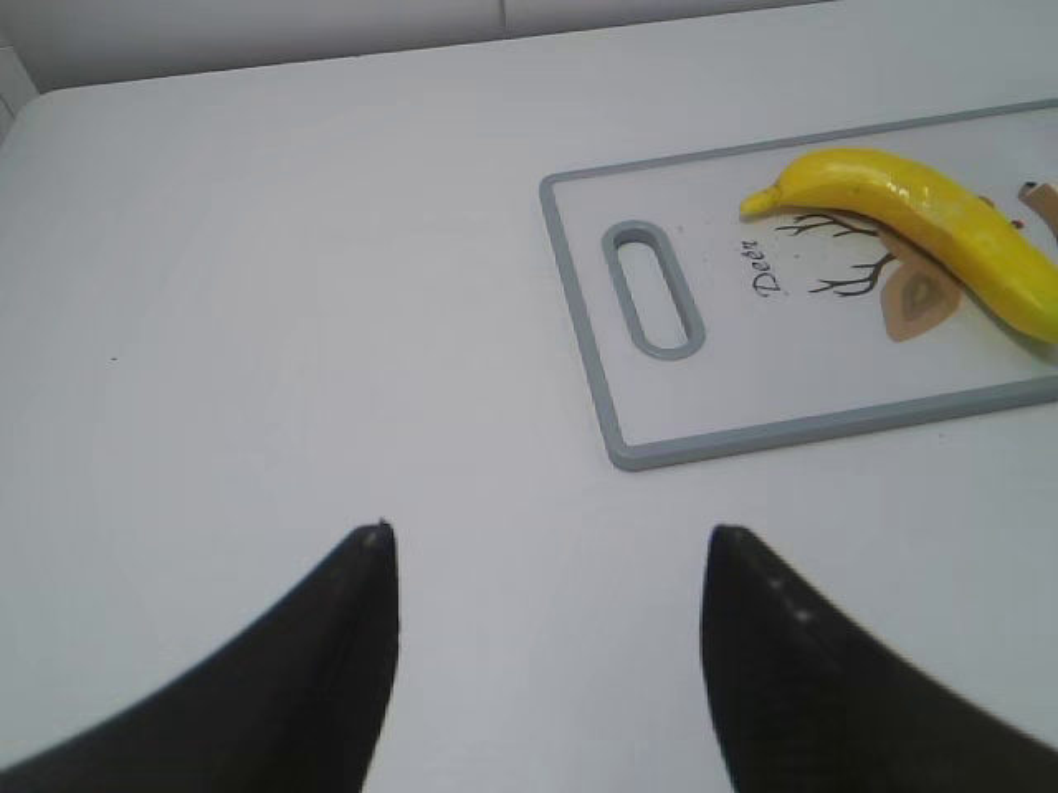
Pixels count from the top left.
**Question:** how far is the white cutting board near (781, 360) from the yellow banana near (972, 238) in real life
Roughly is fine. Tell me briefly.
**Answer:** Estimated: 12 cm.

